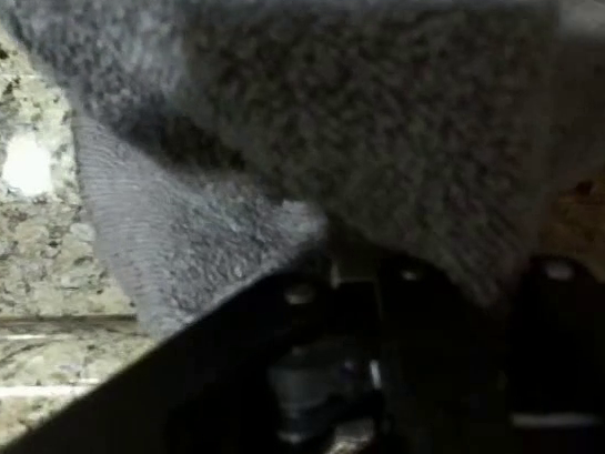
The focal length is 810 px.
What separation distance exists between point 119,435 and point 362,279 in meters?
0.055

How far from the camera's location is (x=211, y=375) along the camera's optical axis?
10.4 cm

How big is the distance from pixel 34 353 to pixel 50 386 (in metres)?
0.013

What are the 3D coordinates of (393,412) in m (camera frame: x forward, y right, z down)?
(0.093, 0.010, 0.021)

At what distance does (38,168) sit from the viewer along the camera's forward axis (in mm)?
349

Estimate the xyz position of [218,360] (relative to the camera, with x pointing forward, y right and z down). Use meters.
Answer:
(0.107, -0.011, 0.017)

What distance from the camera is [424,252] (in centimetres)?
12.9

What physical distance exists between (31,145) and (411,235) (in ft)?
0.833

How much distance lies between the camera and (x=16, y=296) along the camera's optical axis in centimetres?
31.3

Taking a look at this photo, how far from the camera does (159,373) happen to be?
0.341 feet

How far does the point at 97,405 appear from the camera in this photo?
0.098m

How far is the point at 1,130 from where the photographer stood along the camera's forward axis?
33.7 centimetres

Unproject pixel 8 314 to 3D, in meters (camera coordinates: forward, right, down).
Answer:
(0.305, -0.109, 0.032)

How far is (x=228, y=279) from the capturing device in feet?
0.501

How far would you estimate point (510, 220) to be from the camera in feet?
0.415
